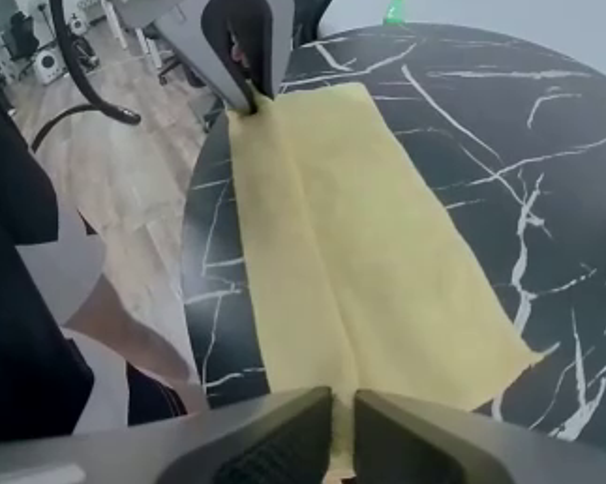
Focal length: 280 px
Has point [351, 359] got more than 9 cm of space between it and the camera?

yes

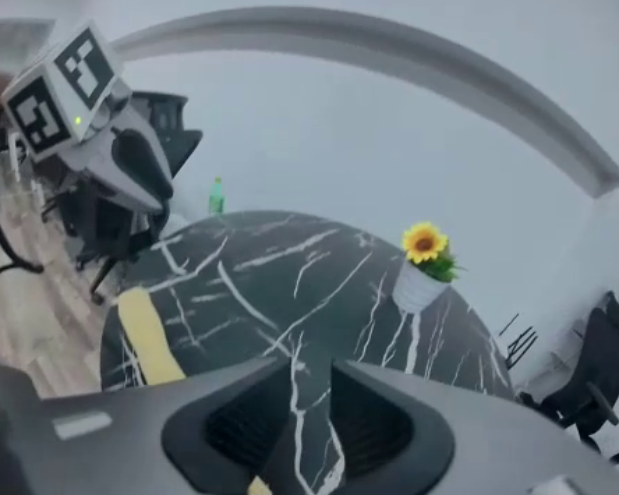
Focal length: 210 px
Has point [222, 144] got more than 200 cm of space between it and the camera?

no

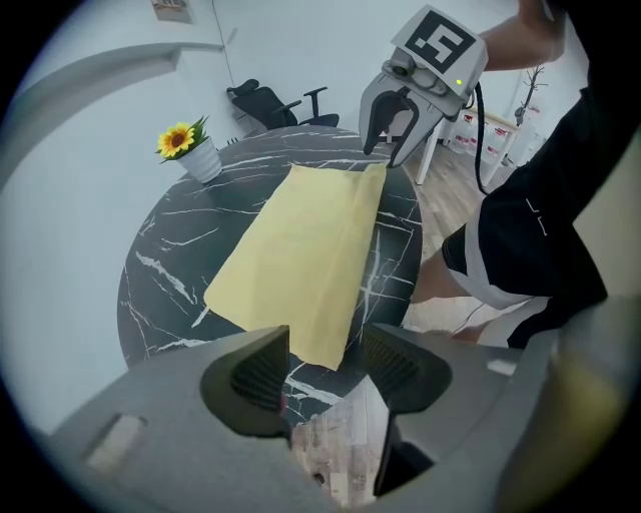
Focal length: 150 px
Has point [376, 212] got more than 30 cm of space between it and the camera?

no

